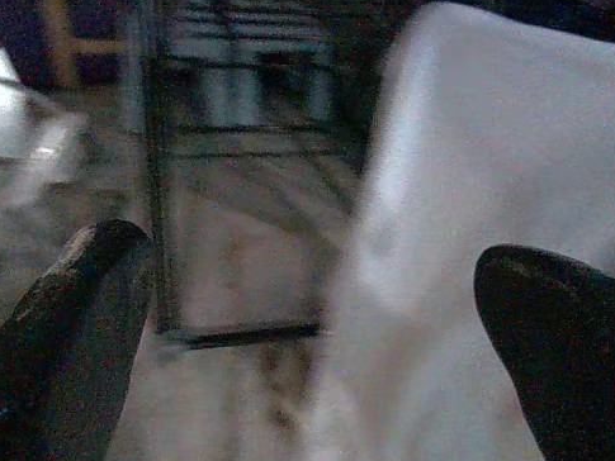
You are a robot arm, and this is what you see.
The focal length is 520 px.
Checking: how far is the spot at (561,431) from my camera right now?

7.9 cm or so.

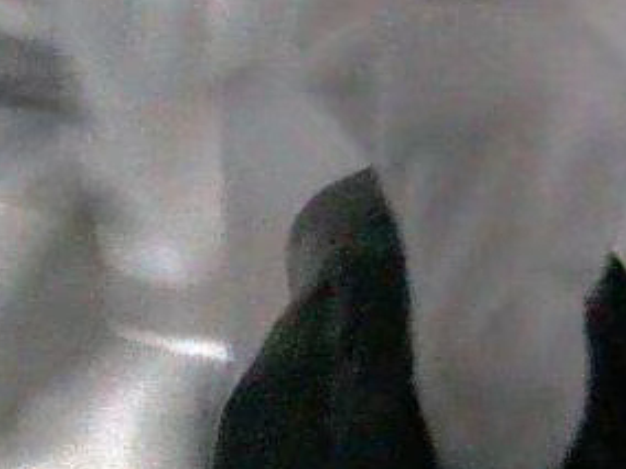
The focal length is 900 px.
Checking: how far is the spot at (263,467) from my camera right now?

5.9 cm or so.

